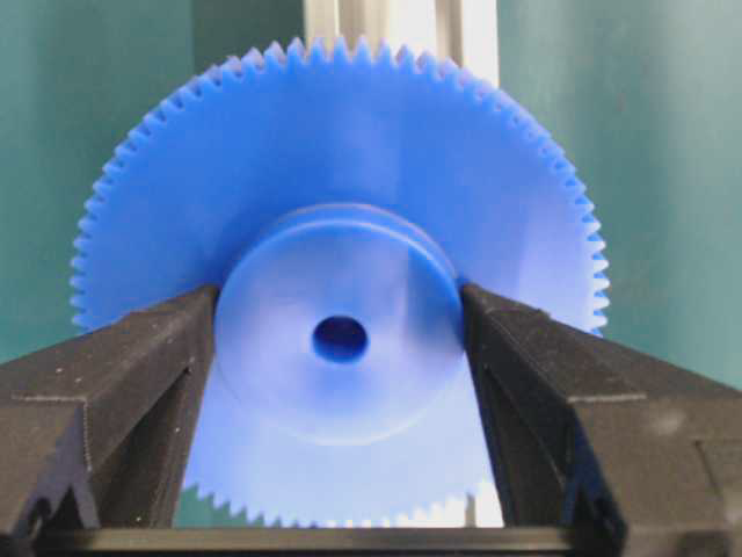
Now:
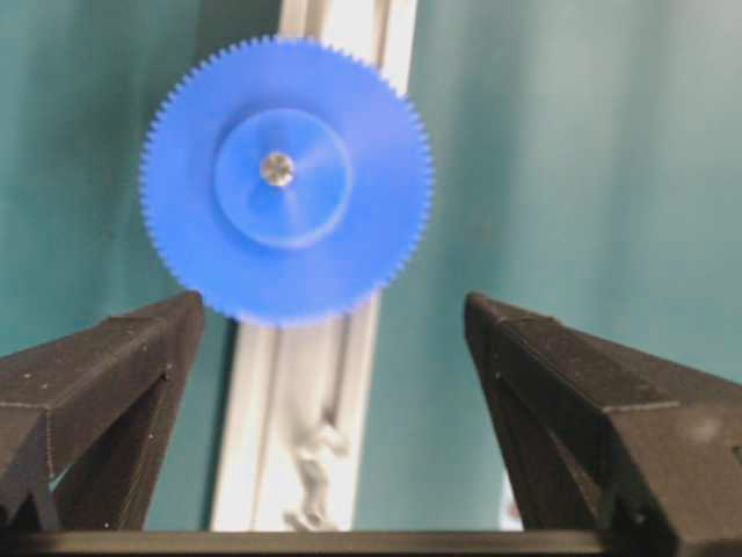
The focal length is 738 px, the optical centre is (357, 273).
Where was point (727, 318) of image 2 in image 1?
out of view
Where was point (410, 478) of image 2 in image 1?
out of view
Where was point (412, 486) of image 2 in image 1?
out of view
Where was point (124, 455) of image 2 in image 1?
on the gripper
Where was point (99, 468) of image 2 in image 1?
on the gripper
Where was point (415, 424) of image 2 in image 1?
out of view
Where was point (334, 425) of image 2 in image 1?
out of view
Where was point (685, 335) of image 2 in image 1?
out of view
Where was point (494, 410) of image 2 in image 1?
on the gripper
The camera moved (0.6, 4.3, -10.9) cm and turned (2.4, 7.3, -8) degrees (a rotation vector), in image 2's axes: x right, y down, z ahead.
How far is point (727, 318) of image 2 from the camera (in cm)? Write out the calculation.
Match in image 1: out of view, so can't triangulate
Depth by eye ≈ 32.9 cm
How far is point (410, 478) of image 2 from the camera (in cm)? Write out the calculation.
Match in image 1: out of view, so can't triangulate
Depth by eye ≈ 32.0 cm
